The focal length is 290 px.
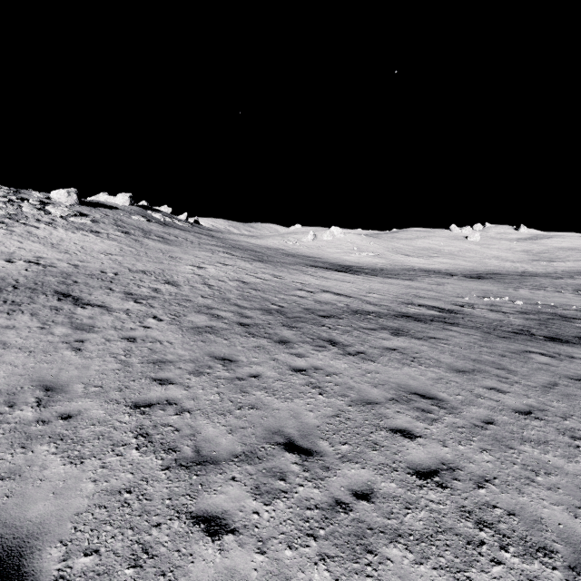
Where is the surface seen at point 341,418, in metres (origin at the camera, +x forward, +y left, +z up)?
(6.51, -1.15, -2.86)

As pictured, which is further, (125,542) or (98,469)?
(98,469)

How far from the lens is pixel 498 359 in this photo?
35.0 ft

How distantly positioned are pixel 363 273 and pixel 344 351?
24.1 metres

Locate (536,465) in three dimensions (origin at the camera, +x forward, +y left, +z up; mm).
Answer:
(5566, -4705, -3349)

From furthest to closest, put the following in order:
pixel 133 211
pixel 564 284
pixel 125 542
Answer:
pixel 133 211
pixel 564 284
pixel 125 542

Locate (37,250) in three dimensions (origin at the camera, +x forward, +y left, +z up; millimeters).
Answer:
(21281, 18521, 2959)

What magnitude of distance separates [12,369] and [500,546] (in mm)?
10586

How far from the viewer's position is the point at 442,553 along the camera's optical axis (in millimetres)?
3859

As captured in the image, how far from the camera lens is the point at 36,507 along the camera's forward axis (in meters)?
4.04

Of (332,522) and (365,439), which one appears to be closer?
(332,522)

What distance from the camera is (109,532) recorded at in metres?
3.79

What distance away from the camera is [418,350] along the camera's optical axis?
10.8m

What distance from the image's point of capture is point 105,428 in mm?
5602

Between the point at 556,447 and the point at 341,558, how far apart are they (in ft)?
18.2

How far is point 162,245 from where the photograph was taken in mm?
31203

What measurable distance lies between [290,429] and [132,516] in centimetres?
294

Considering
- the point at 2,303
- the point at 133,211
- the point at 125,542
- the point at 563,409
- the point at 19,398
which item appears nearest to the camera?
the point at 125,542

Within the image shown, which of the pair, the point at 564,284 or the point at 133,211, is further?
the point at 133,211

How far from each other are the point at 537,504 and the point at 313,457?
367 centimetres

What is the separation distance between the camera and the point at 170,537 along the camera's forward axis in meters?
3.78

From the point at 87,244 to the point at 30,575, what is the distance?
2766 cm

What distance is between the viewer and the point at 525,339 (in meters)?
13.2
